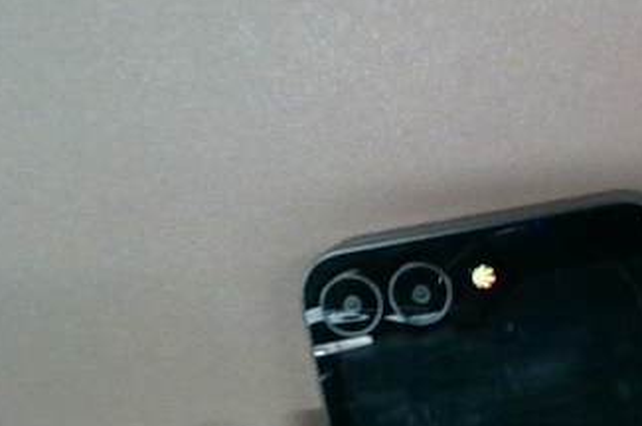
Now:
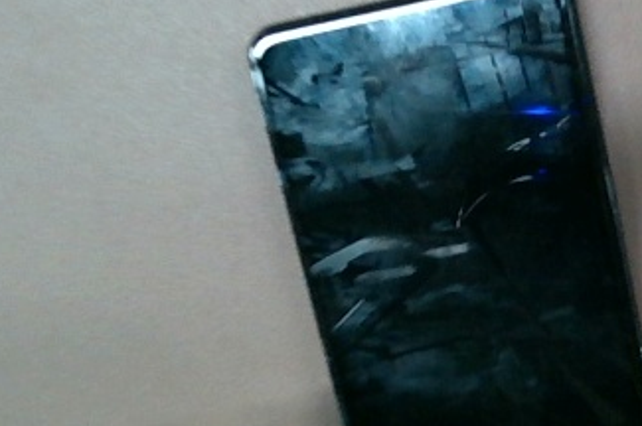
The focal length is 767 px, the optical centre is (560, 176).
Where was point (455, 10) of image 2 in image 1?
moved
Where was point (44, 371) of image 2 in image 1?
out of view
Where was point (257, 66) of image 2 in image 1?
moved
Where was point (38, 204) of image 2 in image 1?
[86, 337]
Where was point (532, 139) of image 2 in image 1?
moved
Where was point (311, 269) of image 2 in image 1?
moved
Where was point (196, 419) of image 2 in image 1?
out of view
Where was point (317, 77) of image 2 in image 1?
moved
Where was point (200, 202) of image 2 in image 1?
[264, 356]
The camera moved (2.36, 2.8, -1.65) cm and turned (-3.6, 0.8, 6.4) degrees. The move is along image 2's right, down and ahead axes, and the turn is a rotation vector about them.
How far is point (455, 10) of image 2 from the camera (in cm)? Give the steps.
Same point in image 1: it moved, so can't triangulate
Depth by eye ≈ 15.6 cm
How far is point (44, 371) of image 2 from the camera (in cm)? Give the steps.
Same point in image 1: out of view, so can't triangulate
Depth by eye ≈ 18.1 cm
